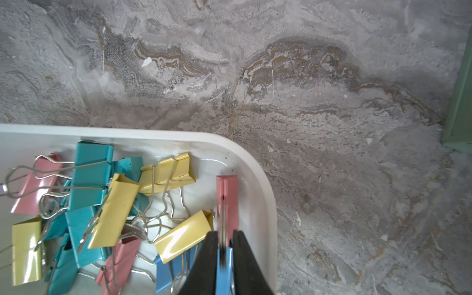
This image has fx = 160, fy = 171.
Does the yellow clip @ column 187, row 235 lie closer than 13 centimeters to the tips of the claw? yes
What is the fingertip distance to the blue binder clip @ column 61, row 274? about 17.7 centimeters
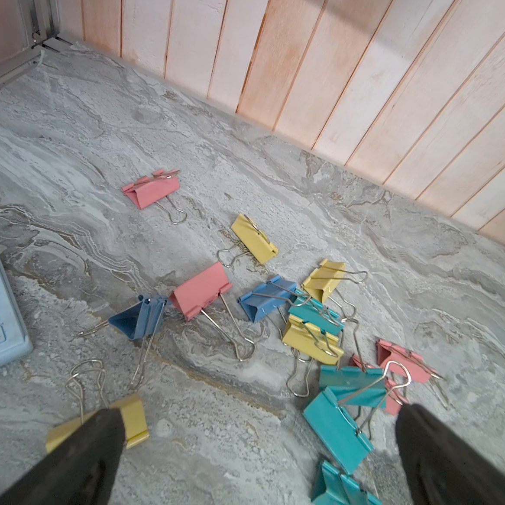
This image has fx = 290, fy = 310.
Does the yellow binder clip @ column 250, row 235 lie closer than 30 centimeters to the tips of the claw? yes
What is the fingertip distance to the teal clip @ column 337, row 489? about 15.2 centimeters
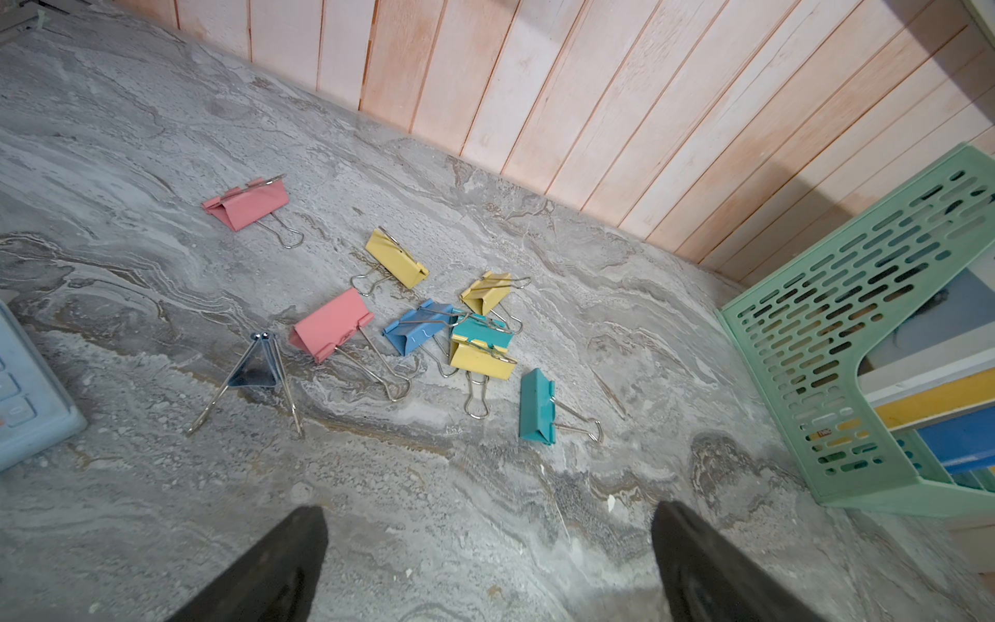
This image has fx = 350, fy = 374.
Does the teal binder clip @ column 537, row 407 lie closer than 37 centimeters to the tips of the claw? yes
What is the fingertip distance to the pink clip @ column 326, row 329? about 17.1 centimeters
